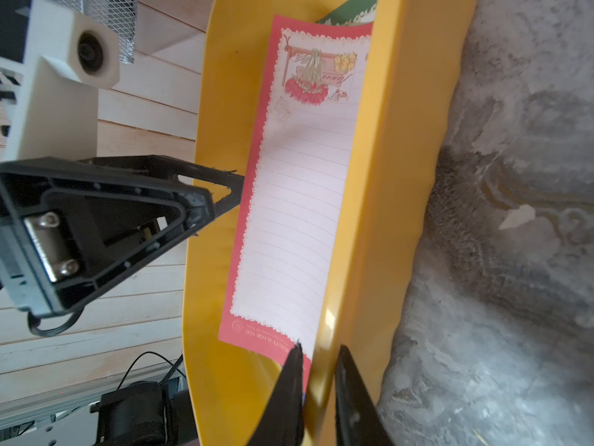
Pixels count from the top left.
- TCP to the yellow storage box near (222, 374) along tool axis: 9.9 cm
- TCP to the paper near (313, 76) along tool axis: 12.3 cm
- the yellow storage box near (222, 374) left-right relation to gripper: left
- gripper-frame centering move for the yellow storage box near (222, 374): left by 10.3 cm / down by 15.8 cm
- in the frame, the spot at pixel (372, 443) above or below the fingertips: below
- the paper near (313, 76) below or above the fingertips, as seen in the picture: above
